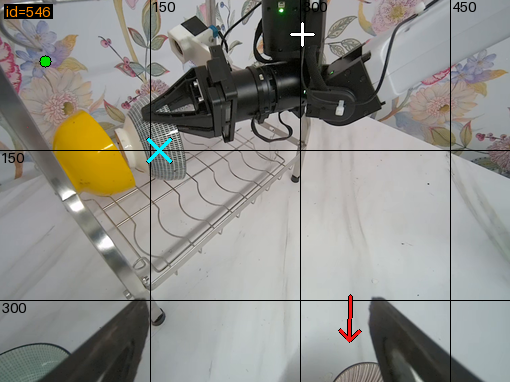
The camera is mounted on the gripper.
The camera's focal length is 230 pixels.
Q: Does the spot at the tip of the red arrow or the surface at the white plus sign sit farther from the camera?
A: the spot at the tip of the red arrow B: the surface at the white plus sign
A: A
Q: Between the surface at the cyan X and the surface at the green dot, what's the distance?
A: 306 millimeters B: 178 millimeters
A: A
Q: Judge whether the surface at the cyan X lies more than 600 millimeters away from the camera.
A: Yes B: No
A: B
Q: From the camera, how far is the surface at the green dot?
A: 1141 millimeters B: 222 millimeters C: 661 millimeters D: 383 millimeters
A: D
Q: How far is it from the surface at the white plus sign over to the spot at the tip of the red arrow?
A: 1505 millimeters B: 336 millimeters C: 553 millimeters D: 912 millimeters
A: B
